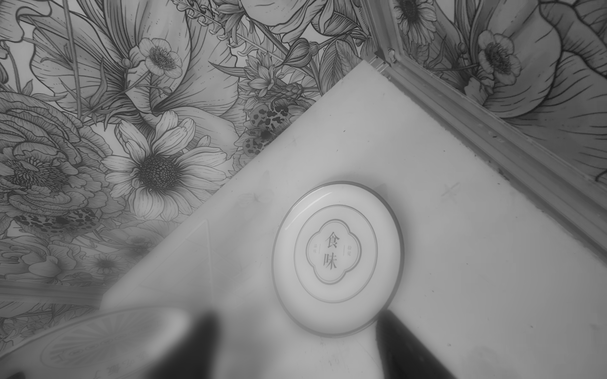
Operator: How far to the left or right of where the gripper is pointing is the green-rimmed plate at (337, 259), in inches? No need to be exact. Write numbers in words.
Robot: right two inches
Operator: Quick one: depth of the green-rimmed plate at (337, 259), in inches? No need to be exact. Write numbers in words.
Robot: twelve inches
